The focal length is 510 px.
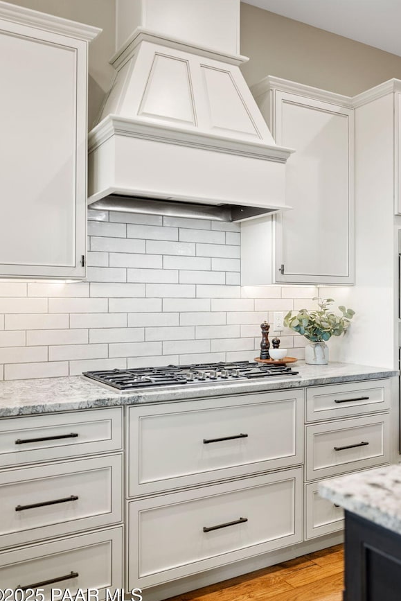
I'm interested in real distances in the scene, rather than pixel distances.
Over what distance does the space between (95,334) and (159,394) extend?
0.71 metres

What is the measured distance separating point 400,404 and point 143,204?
1.91 meters

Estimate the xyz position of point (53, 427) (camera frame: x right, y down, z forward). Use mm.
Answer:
(-575, 496, 2025)

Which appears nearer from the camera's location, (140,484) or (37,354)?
(140,484)

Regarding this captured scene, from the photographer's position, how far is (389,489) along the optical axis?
39.2 inches

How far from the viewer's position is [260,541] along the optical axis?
2510 mm

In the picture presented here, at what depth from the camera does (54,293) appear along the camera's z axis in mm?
2650

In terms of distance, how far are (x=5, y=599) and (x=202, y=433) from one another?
980mm

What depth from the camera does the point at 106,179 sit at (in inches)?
93.3

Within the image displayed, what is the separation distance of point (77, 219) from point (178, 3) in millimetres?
1289

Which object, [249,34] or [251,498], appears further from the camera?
[249,34]

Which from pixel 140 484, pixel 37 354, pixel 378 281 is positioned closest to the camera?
pixel 140 484

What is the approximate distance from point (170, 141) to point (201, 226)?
747 mm

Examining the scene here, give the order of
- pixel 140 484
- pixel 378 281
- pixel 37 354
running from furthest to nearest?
pixel 378 281 → pixel 37 354 → pixel 140 484

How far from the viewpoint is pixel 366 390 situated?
9.61 ft

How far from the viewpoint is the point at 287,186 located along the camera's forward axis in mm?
3045

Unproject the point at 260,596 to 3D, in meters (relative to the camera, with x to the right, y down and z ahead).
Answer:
(0.27, 1.35, 2.35)

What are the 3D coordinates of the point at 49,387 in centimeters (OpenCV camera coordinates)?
(-69, 40, 236)

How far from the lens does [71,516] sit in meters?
2.05

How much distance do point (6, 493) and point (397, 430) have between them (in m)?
2.20

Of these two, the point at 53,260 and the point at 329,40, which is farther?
the point at 329,40

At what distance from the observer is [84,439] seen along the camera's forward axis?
208cm

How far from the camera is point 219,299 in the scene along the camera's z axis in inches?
125
